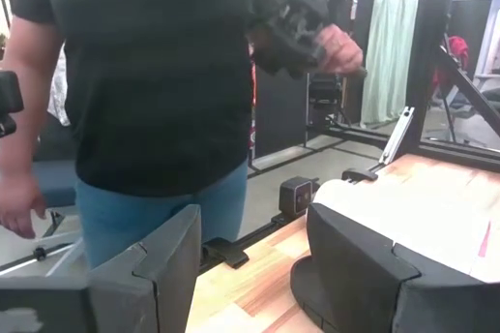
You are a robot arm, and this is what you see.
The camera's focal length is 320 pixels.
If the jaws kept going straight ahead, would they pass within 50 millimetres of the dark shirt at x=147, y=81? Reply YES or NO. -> NO.
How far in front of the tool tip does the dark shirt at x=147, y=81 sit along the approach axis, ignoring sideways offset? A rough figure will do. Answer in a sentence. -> The axial distance from the jaws to the dark shirt at x=147, y=81 is 15 inches.
